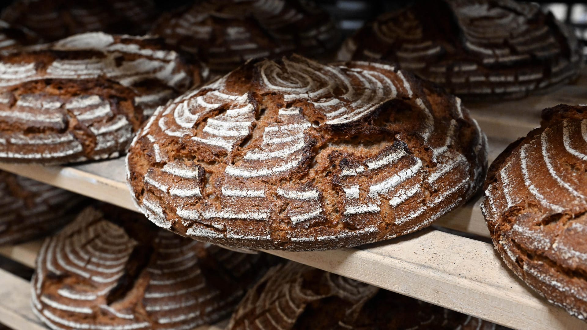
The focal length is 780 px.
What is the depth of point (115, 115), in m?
0.729
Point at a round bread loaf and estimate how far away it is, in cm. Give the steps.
Position in the image: (306, 158)
Opposite edges: (130, 166), (485, 146)
Size in pixels = √((485 - 130)² + (166 - 146)²) = 356 px
True size ≈ 27.0 cm
Distance from the camera = focal length · true size / size in pixels = 780 · 27.0 / 356 = 59.2 cm
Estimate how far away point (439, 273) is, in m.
0.550
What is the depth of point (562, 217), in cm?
51.5
